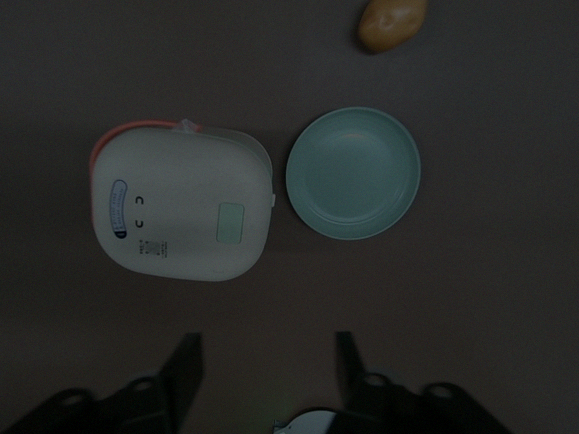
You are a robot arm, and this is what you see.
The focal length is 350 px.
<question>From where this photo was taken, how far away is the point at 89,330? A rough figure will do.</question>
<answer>616 millimeters.</answer>
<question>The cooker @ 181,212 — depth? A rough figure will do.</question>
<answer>358 millimeters.</answer>
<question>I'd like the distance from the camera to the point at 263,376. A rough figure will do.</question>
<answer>655 millimeters.</answer>
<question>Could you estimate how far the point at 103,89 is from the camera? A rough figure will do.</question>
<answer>493 millimeters.</answer>
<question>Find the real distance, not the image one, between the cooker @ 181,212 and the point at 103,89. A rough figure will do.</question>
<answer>273 millimeters.</answer>
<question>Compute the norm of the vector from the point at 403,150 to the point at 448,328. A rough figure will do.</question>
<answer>343 millimeters.</answer>
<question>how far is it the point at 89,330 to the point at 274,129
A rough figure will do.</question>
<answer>483 millimeters.</answer>
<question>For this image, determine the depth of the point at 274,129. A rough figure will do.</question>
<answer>515 millimeters.</answer>
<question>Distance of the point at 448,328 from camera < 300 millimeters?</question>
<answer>No.</answer>
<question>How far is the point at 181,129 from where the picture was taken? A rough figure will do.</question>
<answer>361 millimeters.</answer>
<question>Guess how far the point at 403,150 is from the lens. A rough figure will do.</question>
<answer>516 millimeters.</answer>
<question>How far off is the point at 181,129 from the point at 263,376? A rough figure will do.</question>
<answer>493 millimeters.</answer>
